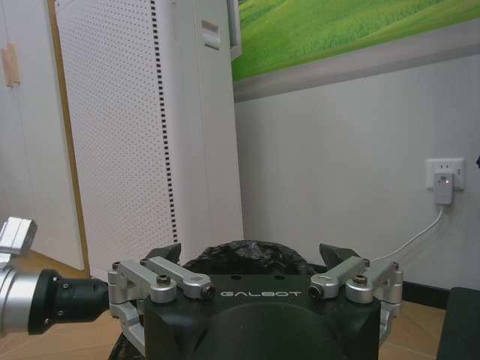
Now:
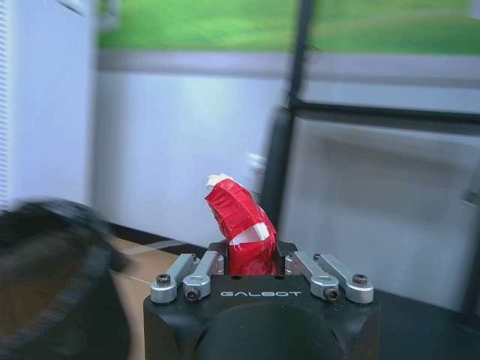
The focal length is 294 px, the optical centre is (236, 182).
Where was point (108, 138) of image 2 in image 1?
[248, 168]
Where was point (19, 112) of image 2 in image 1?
[184, 157]
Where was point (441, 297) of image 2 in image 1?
out of view
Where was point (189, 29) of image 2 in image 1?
[323, 34]
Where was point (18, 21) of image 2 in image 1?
[176, 70]
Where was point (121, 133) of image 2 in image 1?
[261, 160]
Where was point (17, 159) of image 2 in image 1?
[187, 203]
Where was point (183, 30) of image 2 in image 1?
[316, 37]
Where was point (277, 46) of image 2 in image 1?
[450, 16]
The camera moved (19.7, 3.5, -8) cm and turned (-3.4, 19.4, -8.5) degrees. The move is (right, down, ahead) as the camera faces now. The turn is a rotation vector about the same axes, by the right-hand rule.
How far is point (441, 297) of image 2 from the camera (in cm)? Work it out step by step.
In image 1: out of view, so can't triangulate
Estimated depth ≈ 87.2 cm
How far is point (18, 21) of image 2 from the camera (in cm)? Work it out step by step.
In image 1: (176, 70)
Lens distortion: small
Without the rotation = (176, 70) rotated by (3.4, -19.4, 8.5) degrees = (80, 16)
Shift in x = 80 - 18 = 62 px
Pixels from centre = 80 - 236 = -156 px
Depth = (focal length × move right - pixels from centre × move ahead) / shift = (294 × 19.7 - (-156) × (-8)) / 62 = (5791.8 - 1248) / 62 = 4543.8 / 62 = 73.3 cm
